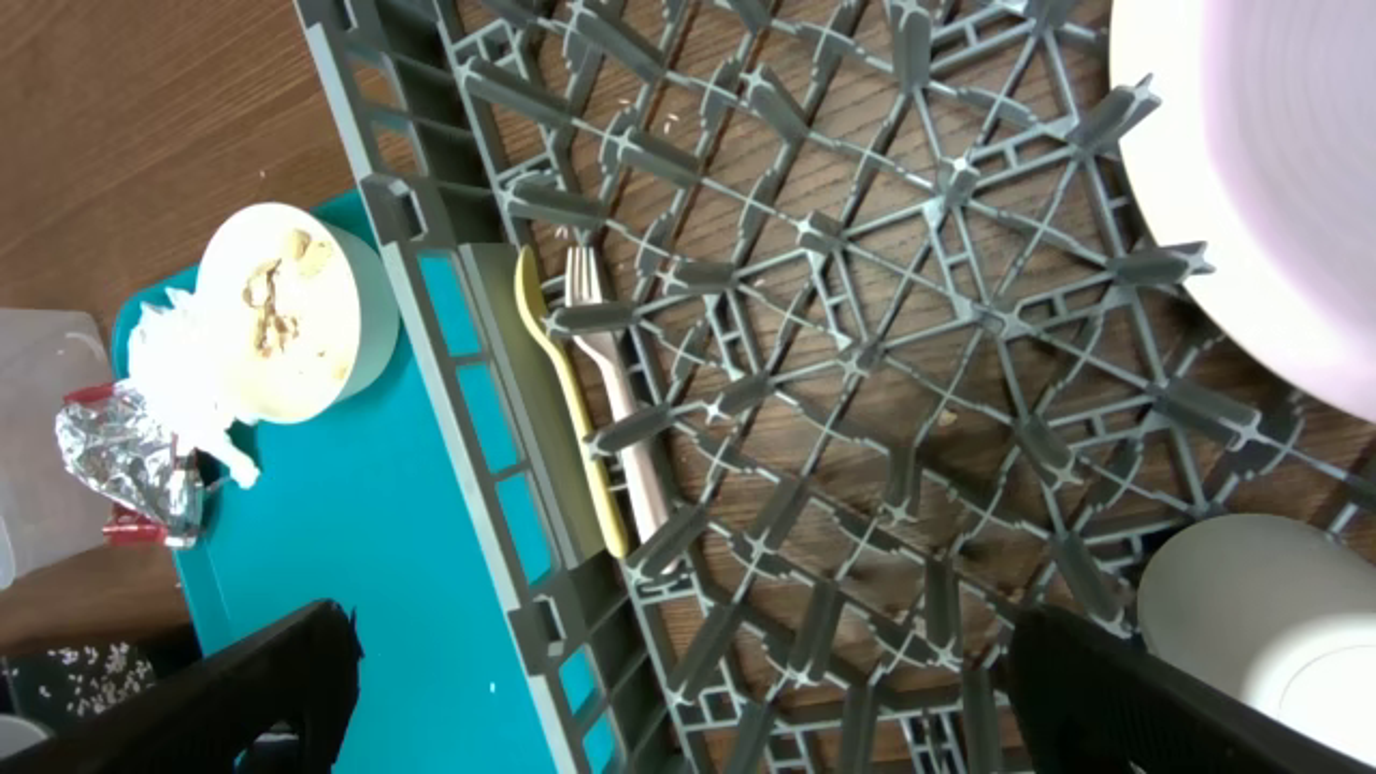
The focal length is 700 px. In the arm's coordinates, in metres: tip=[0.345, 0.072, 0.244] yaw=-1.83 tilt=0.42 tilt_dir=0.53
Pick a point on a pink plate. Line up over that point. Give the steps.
Pink plate: at (1250, 158)
Where the gripper would land: (843, 392)
Error right in the image ~ 0.141 m
Error up in the image ~ 0.094 m
Image right, in the arm's axes = (cos(yaw), sin(yaw)) = (cos(-1.83), sin(-1.83)) = (-0.256, -0.967)
Image up, in the arm's axes = (-sin(yaw), cos(yaw)) = (0.967, -0.256)
Move = error right * image right + error up * image up = 0.141 * (-0.256, -0.967) + 0.094 * (0.967, -0.256) = (0.055, -0.160) m
Goal = tip + move = (0.345, 0.072) + (0.055, -0.160) = (0.400, -0.088) m
Distance to move = sqrt(0.055**2 + (-0.160)**2) = 0.169 m
Lined up before the move (within 0.02 m)? 0.169 >= 0.02, so no
